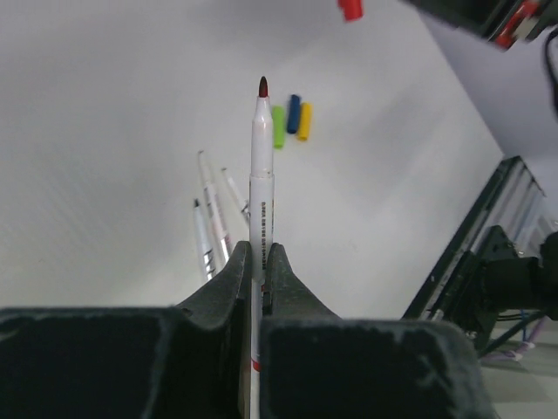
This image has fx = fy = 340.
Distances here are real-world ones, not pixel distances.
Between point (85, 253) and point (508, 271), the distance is 17.7 inches.
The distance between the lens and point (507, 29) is 6.4 inches.
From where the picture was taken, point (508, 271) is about 16.1 inches away.
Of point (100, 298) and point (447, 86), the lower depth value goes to point (100, 298).
